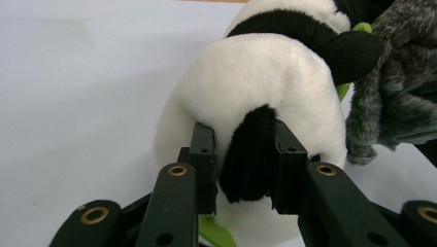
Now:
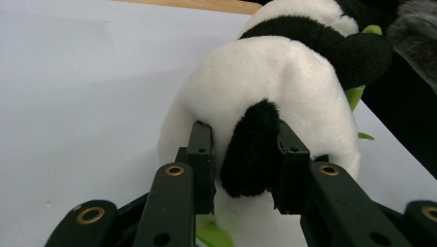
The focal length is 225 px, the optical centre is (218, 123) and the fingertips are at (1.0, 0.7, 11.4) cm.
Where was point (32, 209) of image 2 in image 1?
[18, 211]
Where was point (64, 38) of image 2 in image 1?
[44, 39]
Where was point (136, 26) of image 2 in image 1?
[118, 22]
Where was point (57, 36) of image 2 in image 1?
[37, 37]
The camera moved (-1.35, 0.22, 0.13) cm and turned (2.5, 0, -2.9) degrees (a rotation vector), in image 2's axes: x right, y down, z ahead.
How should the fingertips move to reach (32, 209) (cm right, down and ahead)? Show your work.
Match in image 1: (18, 211)
Lens distortion: small
Corrected for the turn = (18, 211) rotated by (-2.5, 0, 2.9) degrees = (10, 212)
Parallax in x = 10 - 32 = -22 px
Pixels from centre = 10 - 218 = -208 px
Depth = (focal length * move right - pixels from centre * move ahead) / parallax = (225 * (-1.35) - (-208) * 0.13) / (-22) = (-303.75 - (-27.04)) / (-22) = -276.71 / (-22) = 12.6 cm
Right of the camera ~ -10.6 cm
Down from the camera ~ 4.9 cm
From the fingertips = (right, down, depth) - fingertips = (-10.6, 4.9, 12.6) - (1.0, 0.7, 11.4) = (-11.6, 4.2, 1.2) cm
Would the fingertips close on that exact spot? no
